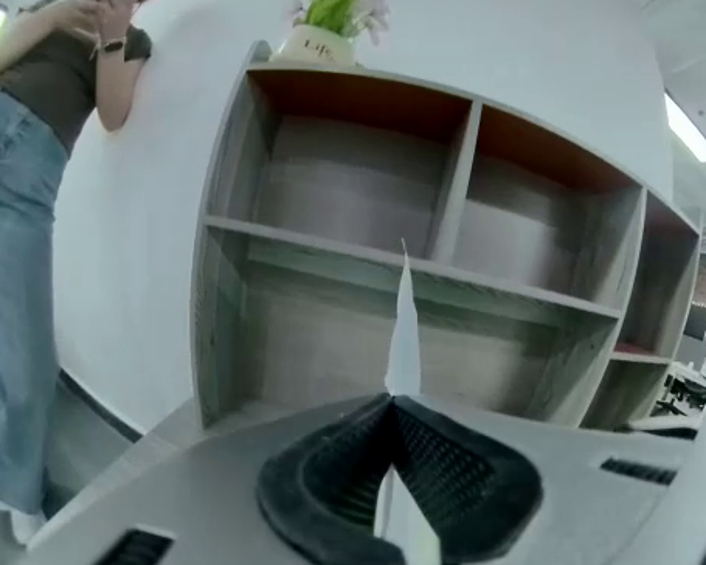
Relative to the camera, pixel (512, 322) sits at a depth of 364 millimetres.
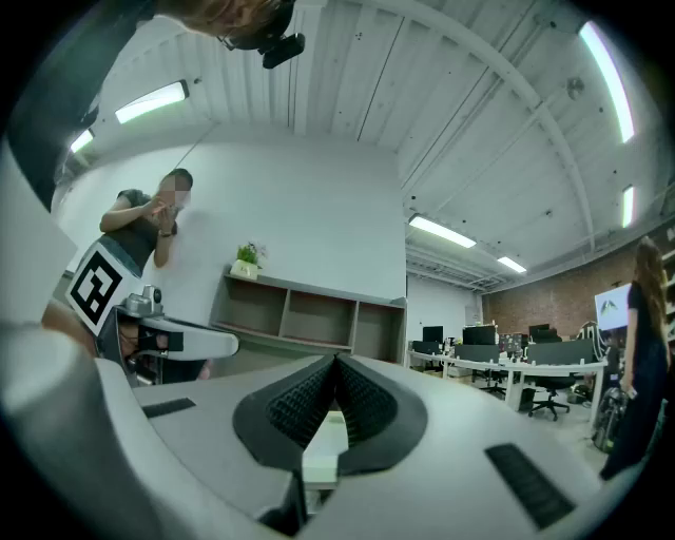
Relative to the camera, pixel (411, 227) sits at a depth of 2602 millimetres.
